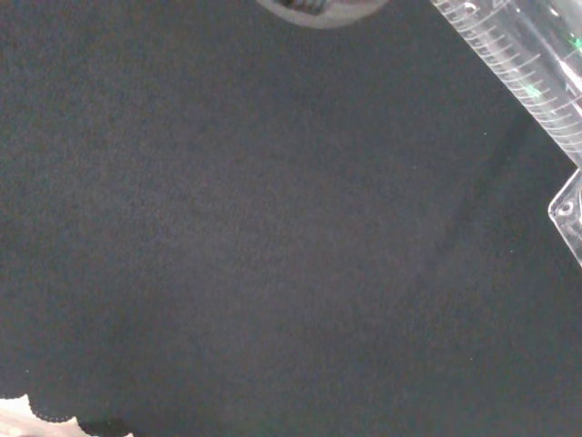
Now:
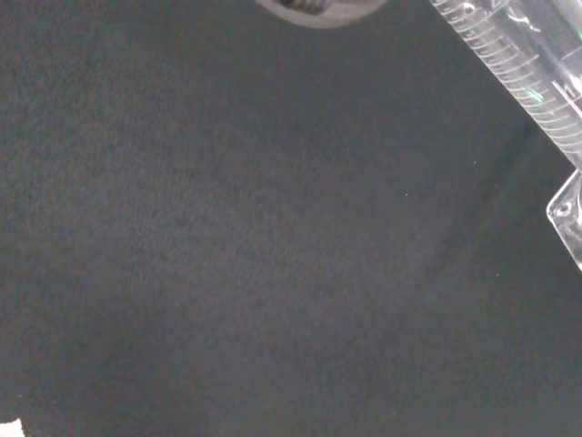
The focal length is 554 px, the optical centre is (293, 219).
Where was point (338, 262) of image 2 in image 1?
[345, 238]
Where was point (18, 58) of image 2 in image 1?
[18, 30]
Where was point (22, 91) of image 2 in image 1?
[22, 63]
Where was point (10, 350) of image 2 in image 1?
[17, 324]
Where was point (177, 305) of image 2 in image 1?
[182, 281]
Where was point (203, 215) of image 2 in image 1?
[205, 189]
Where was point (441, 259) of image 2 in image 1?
[452, 234]
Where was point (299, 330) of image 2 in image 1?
[306, 307]
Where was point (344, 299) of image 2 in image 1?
[351, 276]
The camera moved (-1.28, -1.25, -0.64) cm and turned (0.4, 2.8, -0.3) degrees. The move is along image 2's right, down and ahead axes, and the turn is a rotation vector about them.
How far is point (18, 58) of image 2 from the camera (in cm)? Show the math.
In image 1: (18, 30)
Lens distortion: small
Corrected for the turn = (18, 30) rotated by (-0.4, -2.8, 0.3) degrees = (-15, 28)
Disparity in x = -15 − 18 = -33 px
Pixels from centre = -15 − 293 = -308 px
Depth = (focal length × move right − pixels from centre × move ahead) ÷ disparity = (554 × (-1.28) − (-308) × (-0.64)) ÷ (-33) = (-709.12 − 197.12) ÷ (-33) = -906.24 ÷ (-33) = 27.5 cm
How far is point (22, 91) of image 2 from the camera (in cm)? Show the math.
In image 1: (22, 63)
Lens distortion: small
Corrected for the turn = (22, 63) rotated by (-0.4, -2.8, 0.3) degrees = (-11, 62)
Disparity in x = -11 − 22 = -33 px
Pixels from centre = -11 − 293 = -304 px
Depth = (focal length × move right − pixels from centre × move ahead) ÷ disparity = (554 × (-1.28) − (-304) × (-0.64)) ÷ (-33) = (-709.12 − 194.56) ÷ (-33) = -903.68 ÷ (-33) = 27.4 cm
